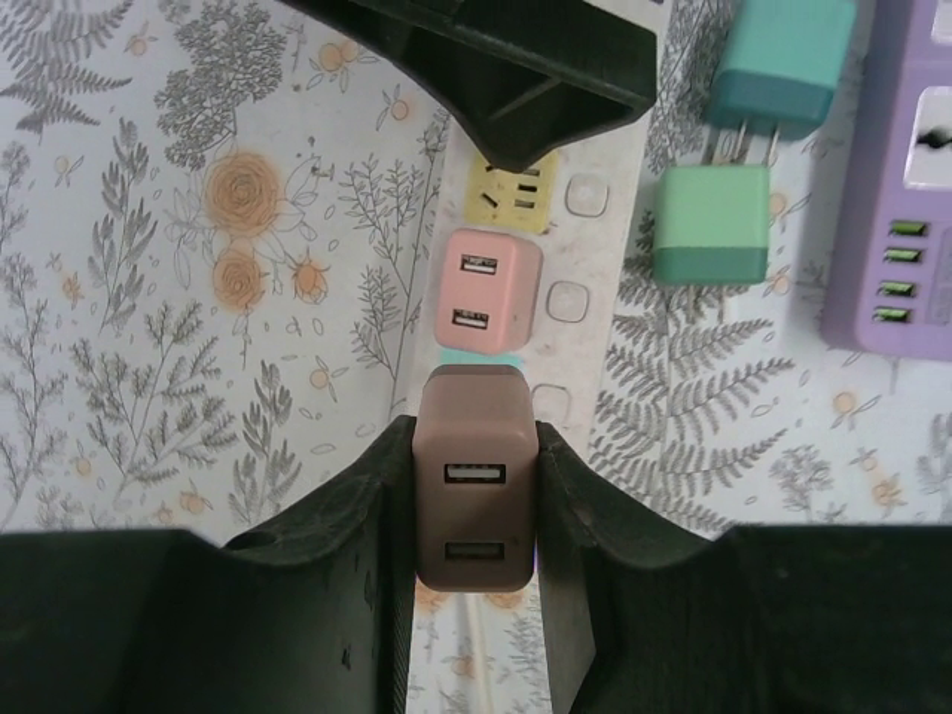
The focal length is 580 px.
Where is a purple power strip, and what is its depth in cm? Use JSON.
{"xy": [890, 275], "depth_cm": 21.1}
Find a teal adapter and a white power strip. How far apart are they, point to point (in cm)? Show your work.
Teal adapter: at (789, 45), depth ≈ 21.3 cm
White power strip: at (583, 241), depth ≈ 22.9 cm
Gap across the image ≈ 10.1 cm
Depth gap = 22.9 − 21.3 = 1.6 cm
Distance = √(gap across the image² + depth gap²) = √(10.1² + 1.6²) = 10.2 cm
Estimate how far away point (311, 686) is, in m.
0.067
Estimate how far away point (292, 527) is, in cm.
7.9
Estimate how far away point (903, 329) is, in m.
0.211
